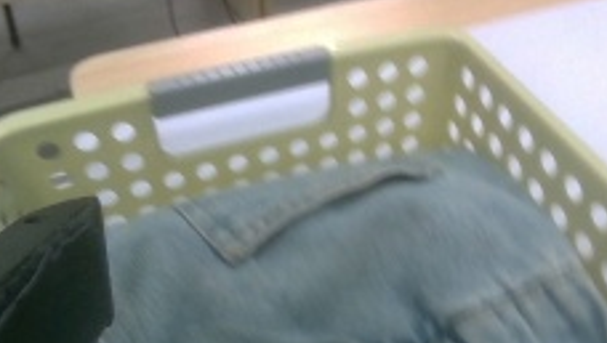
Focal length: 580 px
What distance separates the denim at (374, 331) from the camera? 18.8 centimeters
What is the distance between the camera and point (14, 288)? 7.1 centimeters
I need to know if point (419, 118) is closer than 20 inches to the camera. Yes
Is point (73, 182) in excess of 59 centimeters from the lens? No
